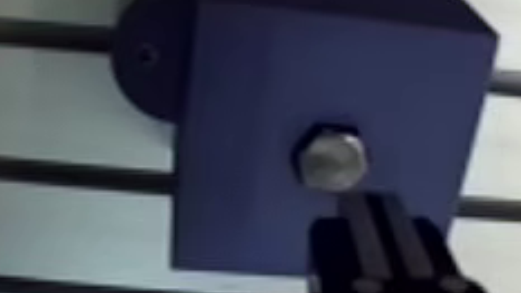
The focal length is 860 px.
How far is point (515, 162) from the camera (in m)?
0.30
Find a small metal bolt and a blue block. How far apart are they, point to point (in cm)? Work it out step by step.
Small metal bolt: at (332, 157), depth ≈ 21.2 cm
Blue block: at (340, 41), depth ≈ 20.1 cm
Offset across the image ≈ 2.8 cm
Depth offset = 21.2 - 20.1 = 1.1 cm
Distance = √(offset across the image² + depth offset²) = √(2.8² + 1.1²) = 3.0 cm
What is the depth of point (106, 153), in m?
0.29
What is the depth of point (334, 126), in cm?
21.1
